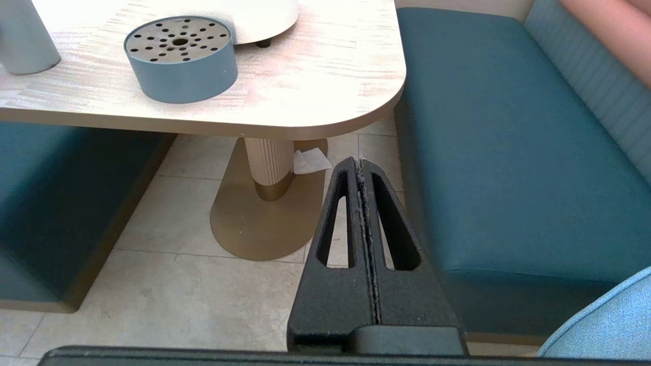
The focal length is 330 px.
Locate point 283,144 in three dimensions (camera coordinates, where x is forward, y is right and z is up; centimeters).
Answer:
(105.5, -13.8, 12.8)

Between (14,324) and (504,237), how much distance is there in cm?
127.5

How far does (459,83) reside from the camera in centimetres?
94.3

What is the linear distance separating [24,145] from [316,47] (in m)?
0.75

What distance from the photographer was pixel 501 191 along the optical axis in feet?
2.19

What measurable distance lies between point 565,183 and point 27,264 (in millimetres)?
1187

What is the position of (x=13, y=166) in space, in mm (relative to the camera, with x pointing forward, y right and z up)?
(704, -683, 36)

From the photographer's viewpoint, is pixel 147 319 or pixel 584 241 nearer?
pixel 584 241

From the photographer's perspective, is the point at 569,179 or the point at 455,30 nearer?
the point at 569,179

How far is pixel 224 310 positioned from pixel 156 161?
66.4 centimetres

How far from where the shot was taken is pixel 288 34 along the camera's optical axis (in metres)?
0.49

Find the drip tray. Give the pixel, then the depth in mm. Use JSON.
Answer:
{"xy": [180, 58], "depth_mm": 350}

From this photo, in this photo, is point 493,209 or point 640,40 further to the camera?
point 640,40

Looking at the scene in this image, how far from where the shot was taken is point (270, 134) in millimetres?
362

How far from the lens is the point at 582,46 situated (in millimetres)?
1010

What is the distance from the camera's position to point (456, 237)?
60.2 centimetres

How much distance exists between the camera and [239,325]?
35.77 inches

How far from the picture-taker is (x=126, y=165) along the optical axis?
1.05 m
